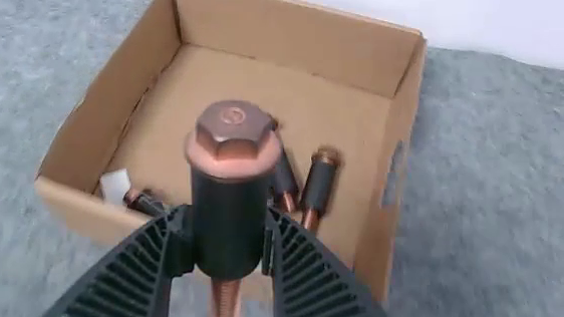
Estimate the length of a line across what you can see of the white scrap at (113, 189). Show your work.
True span ≈ 2.0 cm
Endpoints: (101, 193), (130, 185)
Span in pixels = √((130 − 101)² + (193 − 185)²) = 30 px
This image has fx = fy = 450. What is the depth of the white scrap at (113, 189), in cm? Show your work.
Distance from the camera = focal length × true span / span in pixels = 450 × 2.0 / 30 = 30.0 cm
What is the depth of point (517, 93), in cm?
37.2
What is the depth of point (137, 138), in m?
0.335
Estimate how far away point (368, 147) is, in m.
0.338
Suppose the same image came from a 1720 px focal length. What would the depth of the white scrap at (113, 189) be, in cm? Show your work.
Distance from the camera = focal length × true span / span in pixels = 1720 × 2.0 / 30 = 114.7 cm
